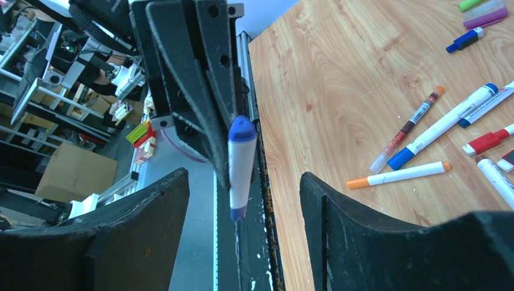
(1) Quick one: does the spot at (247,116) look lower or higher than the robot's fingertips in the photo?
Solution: The spot at (247,116) is higher in the photo.
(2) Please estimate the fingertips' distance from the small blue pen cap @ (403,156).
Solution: approx 26 centimetres
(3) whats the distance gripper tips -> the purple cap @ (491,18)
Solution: Estimated at 40 centimetres.
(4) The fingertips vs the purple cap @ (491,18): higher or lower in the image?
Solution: In the image, the fingertips appear lower than the purple cap @ (491,18).
